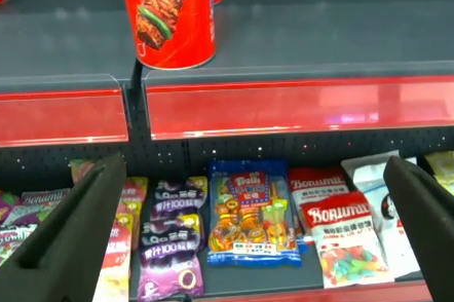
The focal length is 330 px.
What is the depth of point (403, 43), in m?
0.286
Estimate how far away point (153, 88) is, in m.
0.241
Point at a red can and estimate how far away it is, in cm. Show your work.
Pixel: (172, 14)
Endpoints: (132, 31), (213, 25)
Size in pixels = sqrt((213 - 132)**2 + (31 - 25)**2) = 81 px
Physical size ~ 6.0 cm
Distance = focal length * physical size / size in pixels = 330 * 6.0 / 81 = 24.4 cm
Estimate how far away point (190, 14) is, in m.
0.228
